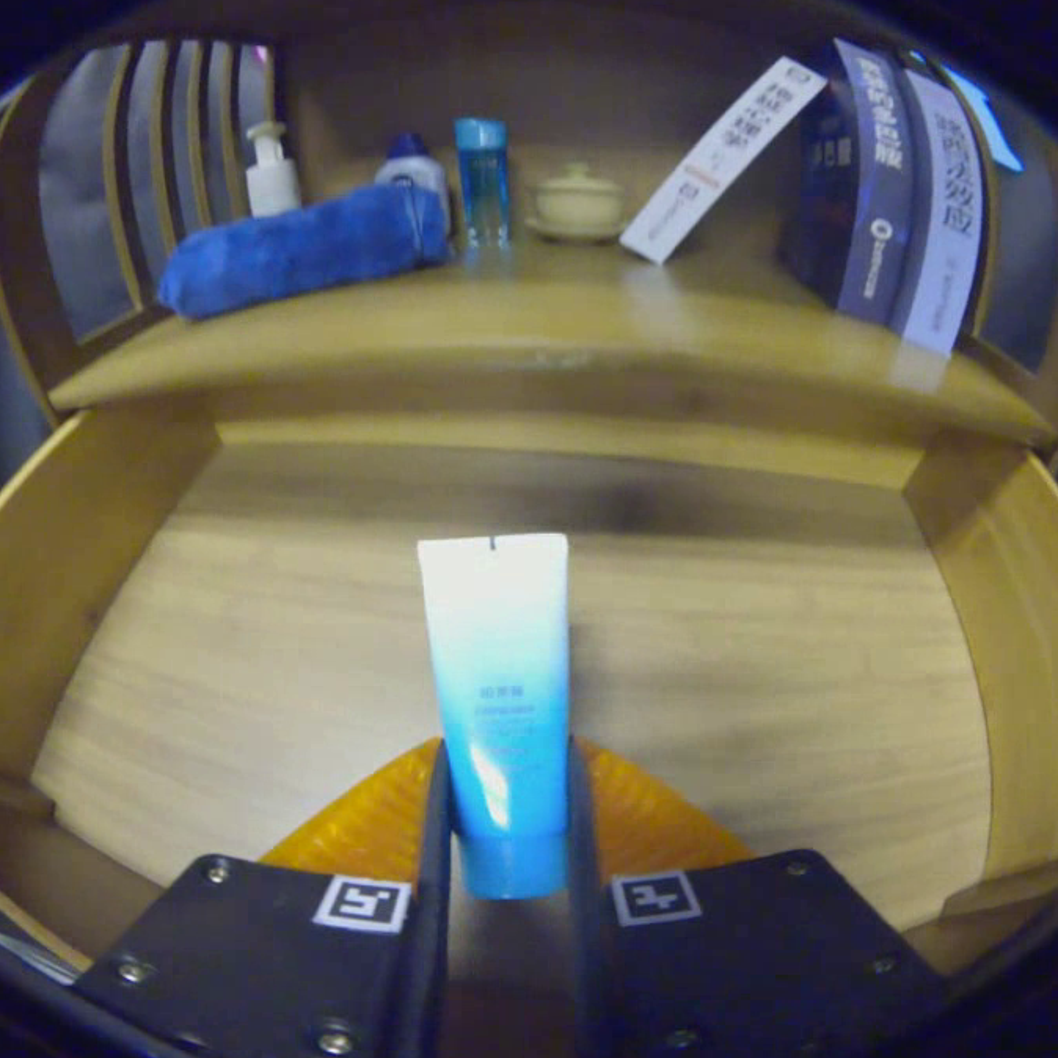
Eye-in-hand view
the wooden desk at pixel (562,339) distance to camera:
0.163 metres.
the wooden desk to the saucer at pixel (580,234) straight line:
0.251 metres.
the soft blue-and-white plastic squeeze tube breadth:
0.032 metres.
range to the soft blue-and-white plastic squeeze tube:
0.121 metres.
